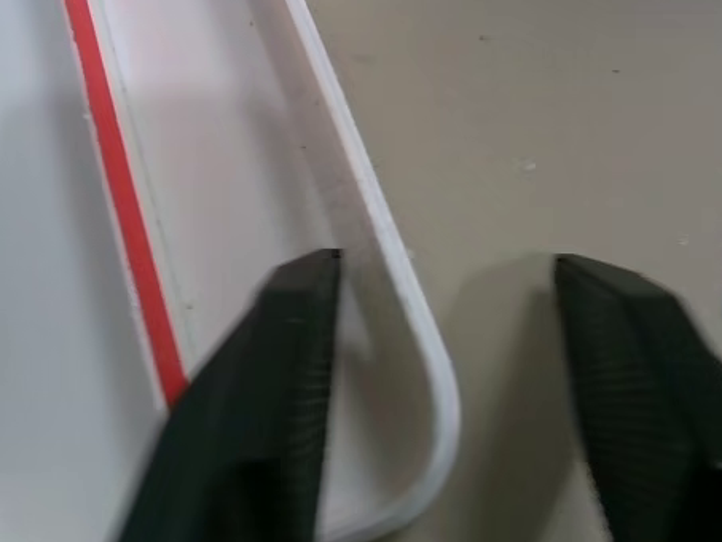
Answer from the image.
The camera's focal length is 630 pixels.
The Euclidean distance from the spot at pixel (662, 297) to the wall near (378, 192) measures 5 centimetres.
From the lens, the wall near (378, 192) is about 11 centimetres away.
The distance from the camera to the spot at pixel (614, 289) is 8 centimetres.
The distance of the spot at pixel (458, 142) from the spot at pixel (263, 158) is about 4 centimetres.
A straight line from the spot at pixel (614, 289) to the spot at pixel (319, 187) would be 6 centimetres long.
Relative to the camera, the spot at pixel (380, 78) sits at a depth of 12 centimetres.
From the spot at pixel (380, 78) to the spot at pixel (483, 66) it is 2 centimetres.
